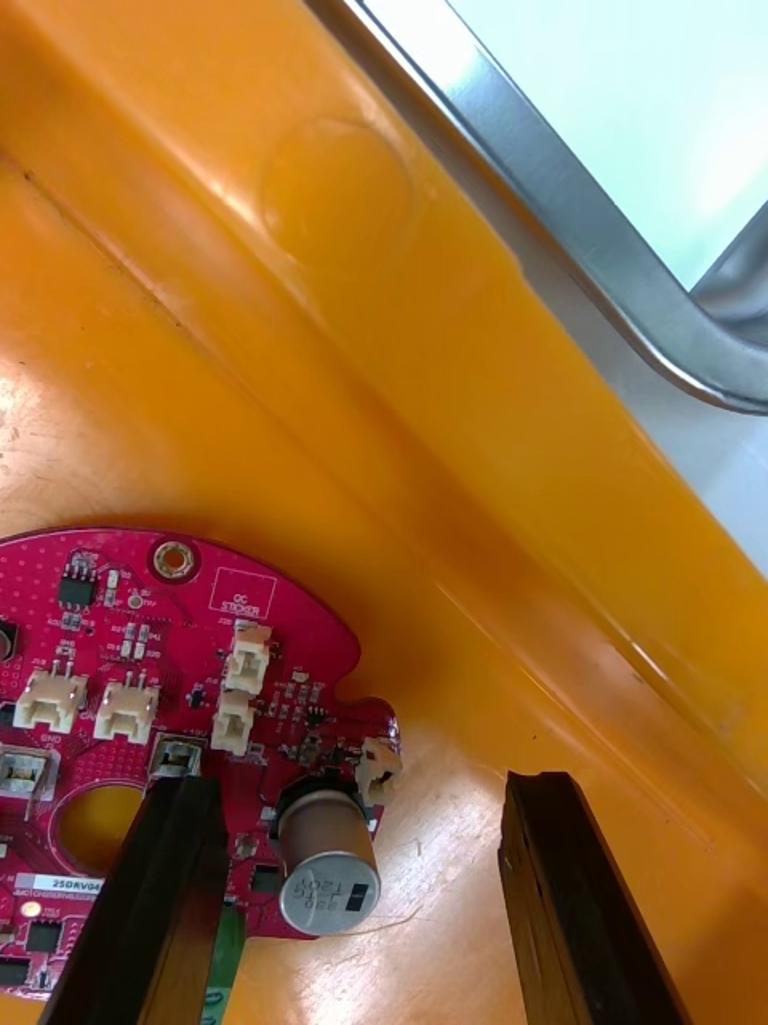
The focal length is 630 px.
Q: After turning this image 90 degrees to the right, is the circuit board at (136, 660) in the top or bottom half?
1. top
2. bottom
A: 1
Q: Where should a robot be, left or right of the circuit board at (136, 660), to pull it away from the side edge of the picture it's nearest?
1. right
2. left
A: 1
